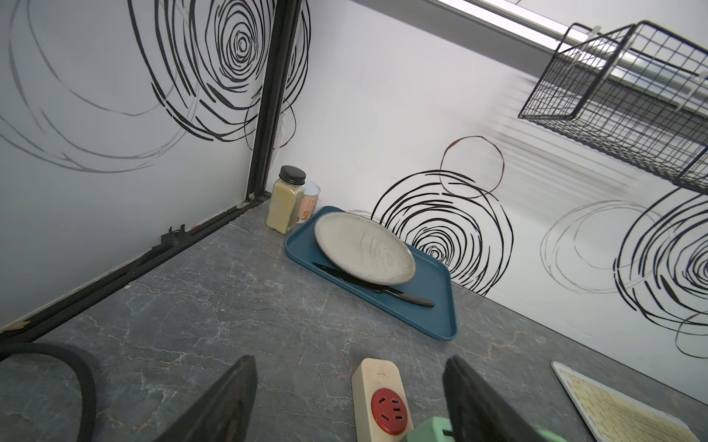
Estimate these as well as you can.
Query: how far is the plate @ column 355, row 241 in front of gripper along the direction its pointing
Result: About 0.357 m
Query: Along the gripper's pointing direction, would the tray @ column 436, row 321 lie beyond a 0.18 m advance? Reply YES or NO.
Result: YES
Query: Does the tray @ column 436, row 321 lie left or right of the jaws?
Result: Right
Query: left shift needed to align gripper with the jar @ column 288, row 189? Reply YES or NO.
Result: YES
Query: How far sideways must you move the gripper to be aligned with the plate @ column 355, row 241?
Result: 0.007 m right
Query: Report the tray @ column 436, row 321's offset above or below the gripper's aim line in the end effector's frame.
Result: 0.225 m down
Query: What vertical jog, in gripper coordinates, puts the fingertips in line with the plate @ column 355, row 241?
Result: 0.161 m down
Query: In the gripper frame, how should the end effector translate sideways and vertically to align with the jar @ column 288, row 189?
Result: 0.102 m left, 0.047 m down
